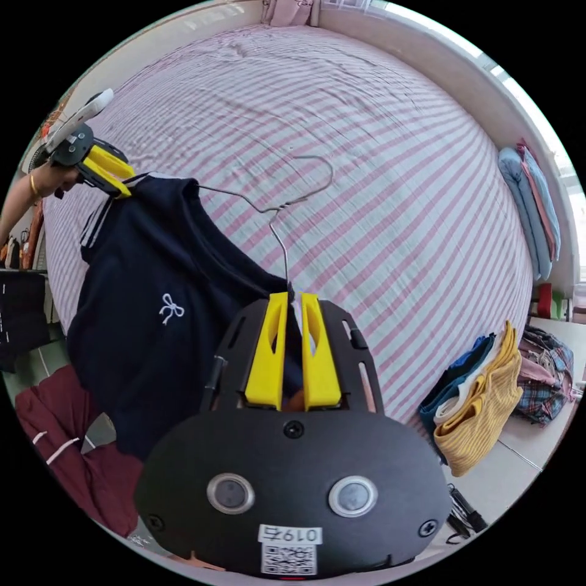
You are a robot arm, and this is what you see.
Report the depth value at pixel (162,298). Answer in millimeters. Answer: 223
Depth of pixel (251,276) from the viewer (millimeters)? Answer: 230
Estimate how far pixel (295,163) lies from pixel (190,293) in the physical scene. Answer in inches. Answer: 10.4
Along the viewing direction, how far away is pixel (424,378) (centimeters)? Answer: 27.3
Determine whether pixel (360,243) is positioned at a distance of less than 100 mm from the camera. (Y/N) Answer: N
